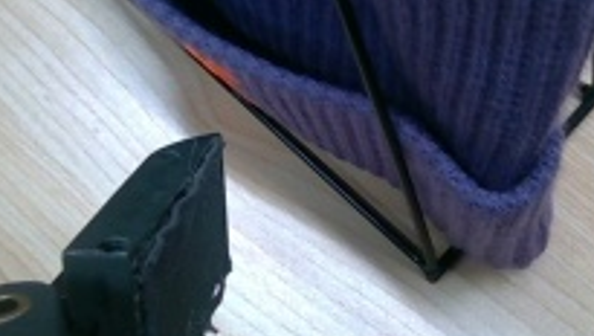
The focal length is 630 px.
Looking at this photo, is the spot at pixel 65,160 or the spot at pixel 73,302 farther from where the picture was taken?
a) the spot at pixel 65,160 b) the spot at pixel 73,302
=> a
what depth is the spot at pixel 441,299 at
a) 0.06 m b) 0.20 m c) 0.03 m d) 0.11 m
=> b
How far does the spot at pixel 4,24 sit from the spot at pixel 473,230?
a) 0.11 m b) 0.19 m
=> b
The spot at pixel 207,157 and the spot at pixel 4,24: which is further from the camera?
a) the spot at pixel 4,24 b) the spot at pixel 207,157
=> a
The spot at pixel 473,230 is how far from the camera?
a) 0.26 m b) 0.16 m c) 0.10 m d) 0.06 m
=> b
